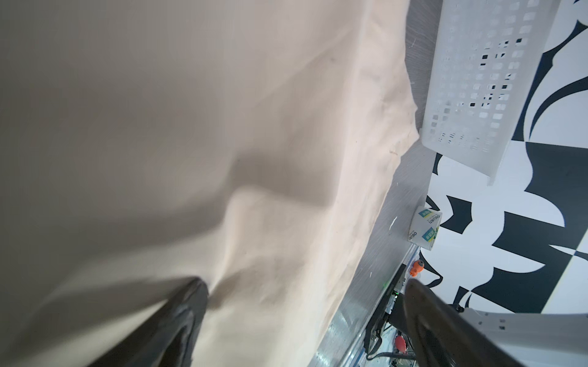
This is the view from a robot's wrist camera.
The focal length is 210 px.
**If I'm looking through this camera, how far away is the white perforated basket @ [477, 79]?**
Approximately 0.246 m.

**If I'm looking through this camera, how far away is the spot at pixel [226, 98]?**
Approximately 0.081 m.

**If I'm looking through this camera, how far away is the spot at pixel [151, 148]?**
Approximately 0.069 m.

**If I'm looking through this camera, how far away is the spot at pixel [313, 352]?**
Approximately 0.198 m.

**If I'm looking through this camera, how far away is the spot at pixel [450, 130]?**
Approximately 0.288 m.

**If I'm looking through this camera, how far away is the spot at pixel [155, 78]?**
Approximately 0.065 m.

